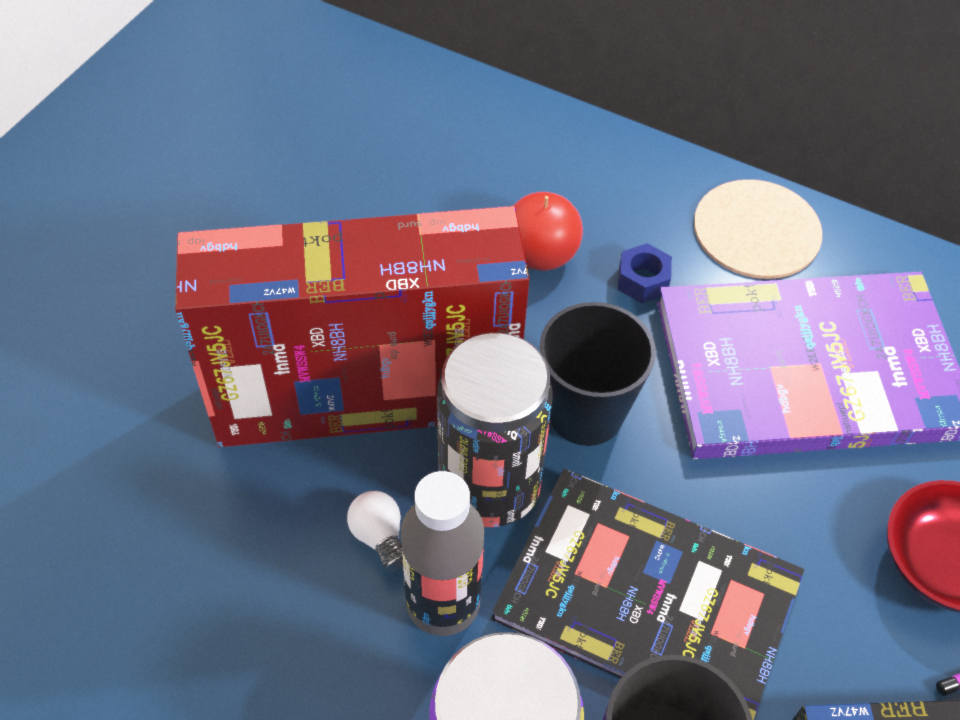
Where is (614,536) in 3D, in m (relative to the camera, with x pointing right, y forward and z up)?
(0.089, 0.774, -0.117)

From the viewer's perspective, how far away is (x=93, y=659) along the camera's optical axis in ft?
2.393

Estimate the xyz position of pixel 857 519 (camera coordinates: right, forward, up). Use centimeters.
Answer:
(25.8, 79.8, -10.9)

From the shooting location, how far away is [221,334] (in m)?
0.713

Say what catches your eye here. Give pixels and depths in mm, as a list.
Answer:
- bulb (378, 526): 754 mm
- book (810, 364): 848 mm

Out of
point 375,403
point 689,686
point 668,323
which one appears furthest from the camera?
point 668,323

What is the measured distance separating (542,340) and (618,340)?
64 millimetres

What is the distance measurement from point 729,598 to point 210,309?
373 millimetres

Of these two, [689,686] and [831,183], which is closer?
[689,686]

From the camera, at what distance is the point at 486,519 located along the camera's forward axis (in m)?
0.772

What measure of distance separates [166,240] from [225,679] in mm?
367

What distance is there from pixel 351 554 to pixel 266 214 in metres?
0.311

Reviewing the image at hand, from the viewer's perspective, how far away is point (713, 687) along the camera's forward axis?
66.5 cm

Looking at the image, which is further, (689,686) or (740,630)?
(740,630)

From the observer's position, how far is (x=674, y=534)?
0.776m

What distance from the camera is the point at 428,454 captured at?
32.26 inches

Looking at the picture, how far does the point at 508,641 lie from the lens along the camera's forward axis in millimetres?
612

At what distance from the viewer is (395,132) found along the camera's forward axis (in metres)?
1.000
